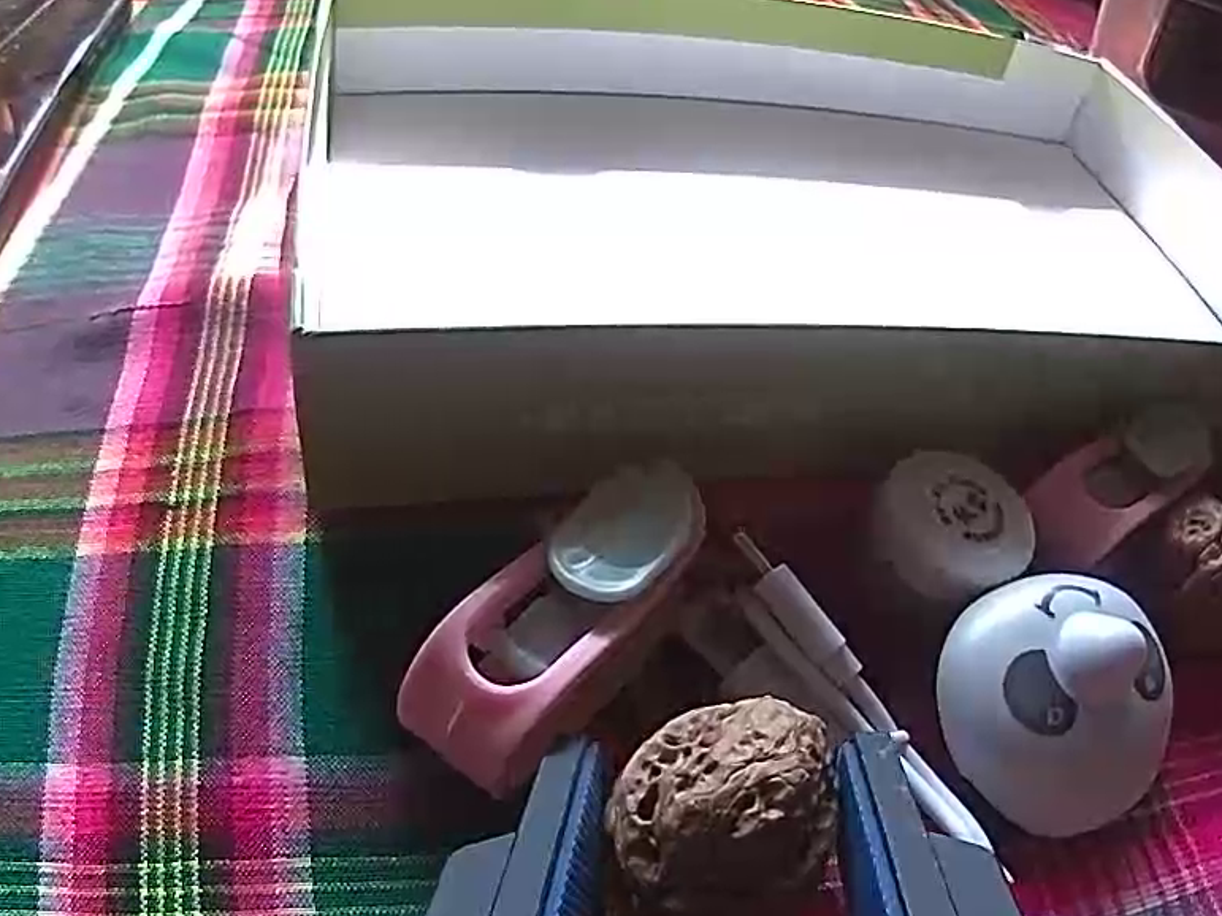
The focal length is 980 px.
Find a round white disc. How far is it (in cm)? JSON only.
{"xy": [948, 514], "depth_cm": 15.1}
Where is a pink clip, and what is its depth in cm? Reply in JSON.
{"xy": [546, 628], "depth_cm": 12.2}
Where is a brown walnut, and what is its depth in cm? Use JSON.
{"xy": [718, 809], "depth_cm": 10.6}
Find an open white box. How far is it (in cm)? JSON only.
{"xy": [752, 387], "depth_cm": 14.9}
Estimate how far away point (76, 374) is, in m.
0.152
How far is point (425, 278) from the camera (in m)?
0.184
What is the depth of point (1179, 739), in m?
0.156
